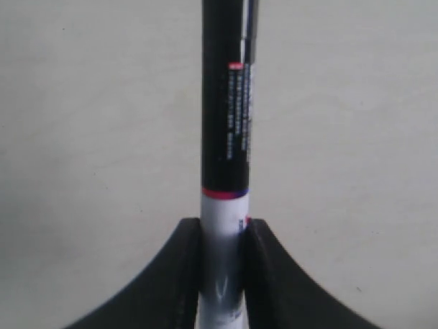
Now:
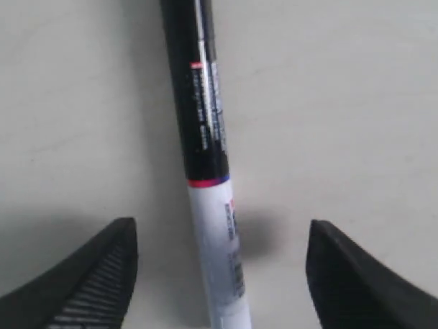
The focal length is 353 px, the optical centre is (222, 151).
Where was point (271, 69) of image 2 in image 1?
[263, 120]
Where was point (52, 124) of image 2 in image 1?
[109, 146]
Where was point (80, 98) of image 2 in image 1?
[131, 130]
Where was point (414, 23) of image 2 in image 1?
[356, 98]
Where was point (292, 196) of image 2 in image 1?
[273, 209]
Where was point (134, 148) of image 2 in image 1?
[164, 167]
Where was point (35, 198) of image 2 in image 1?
[87, 199]
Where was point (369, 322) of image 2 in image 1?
on the gripper
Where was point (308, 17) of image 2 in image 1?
[289, 89]
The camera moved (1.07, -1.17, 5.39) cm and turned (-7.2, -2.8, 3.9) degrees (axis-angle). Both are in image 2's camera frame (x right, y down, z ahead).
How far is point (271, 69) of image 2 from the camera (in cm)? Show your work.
In image 1: (263, 120)
Lens distortion: small
Corrected for the turn = (263, 120) rotated by (7.2, 2.8, -3.9) degrees = (278, 71)
Disparity in x = 278 − 271 = 7 px, too small to triangulate
Estimated depth ≈ 11.8 cm
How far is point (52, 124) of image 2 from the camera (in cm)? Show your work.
In image 1: (109, 146)
Lens distortion: small
Corrected for the turn = (109, 146) rotated by (7.2, 2.8, -3.9) degrees = (125, 109)
Disparity in x = 125 − 52 = 73 px
Pixels from centre = 125 − 222 = -97 px
Depth = (focal length × move right − pixels from centre × move ahead) ÷ disparity = (353 × 1.07 − (-97) × 5.39) ÷ 73 = (377.71 − (-522.83)) ÷ 73 = 900.54 ÷ 73 = 12.3 cm
